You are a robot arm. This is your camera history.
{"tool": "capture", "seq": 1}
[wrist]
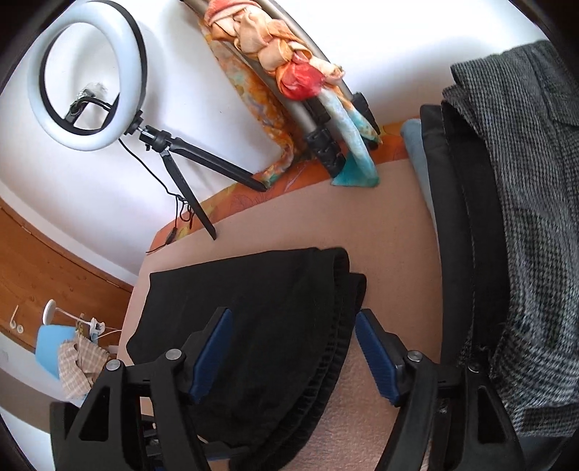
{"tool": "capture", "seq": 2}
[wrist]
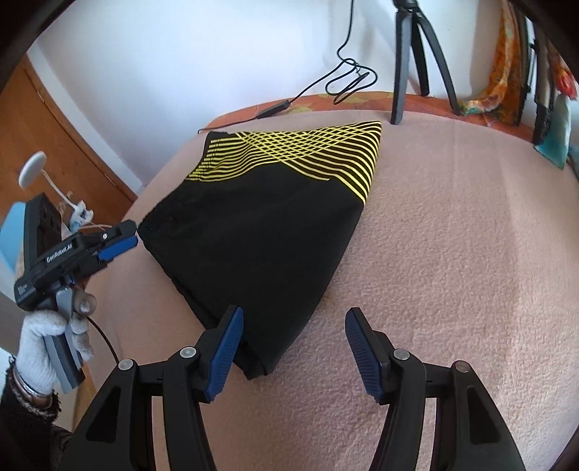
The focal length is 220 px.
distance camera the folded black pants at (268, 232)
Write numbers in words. eighteen centimetres
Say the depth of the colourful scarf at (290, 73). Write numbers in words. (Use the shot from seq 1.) twelve centimetres
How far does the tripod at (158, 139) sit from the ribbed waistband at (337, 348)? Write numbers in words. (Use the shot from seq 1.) thirty-one centimetres
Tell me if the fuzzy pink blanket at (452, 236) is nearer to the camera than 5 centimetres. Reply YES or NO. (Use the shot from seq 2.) NO
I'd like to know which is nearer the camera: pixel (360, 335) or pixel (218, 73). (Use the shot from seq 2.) pixel (360, 335)
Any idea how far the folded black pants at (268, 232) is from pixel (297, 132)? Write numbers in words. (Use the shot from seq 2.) fourteen centimetres
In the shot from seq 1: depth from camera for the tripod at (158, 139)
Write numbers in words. twenty-three centimetres
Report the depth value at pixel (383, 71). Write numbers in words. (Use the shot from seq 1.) seventeen centimetres
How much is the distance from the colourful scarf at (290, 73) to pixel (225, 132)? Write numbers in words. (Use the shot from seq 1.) twenty-one centimetres
